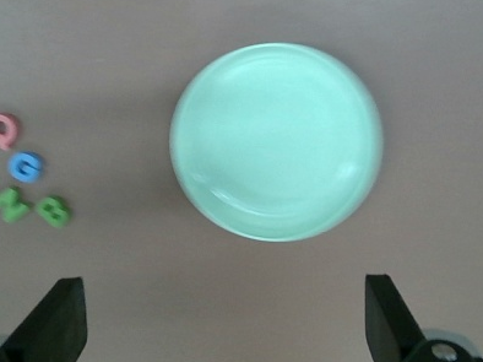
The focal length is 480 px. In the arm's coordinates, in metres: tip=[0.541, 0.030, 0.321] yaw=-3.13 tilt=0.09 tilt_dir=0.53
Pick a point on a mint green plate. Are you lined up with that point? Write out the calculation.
Mint green plate: pixel (276, 133)
Where the gripper would land: (266, 120)
Offset right in the image ≈ 0.010 m
Offset up in the image ≈ -0.013 m
Image right, in the arm's axes = (cos(yaw), sin(yaw)) = (cos(-3.13), sin(-3.13)) = (-1.000, -0.012)
Image up, in the arm's axes = (-sin(yaw), cos(yaw)) = (0.012, -1.000)
Move = offset right × image right + offset up × image up = 0.010 × (-1.000, -0.012) + (-0.013) × (0.012, -1.000) = (-0.010, 0.013) m
Target = tip + move = (0.541, 0.030) + (-0.010, 0.013) = (0.531, 0.043) m
Length of the move = √((-0.010)² + 0.013²) = 0.016 m
Lined up (within 0.02 m)? 0.016 < 0.02, so yes
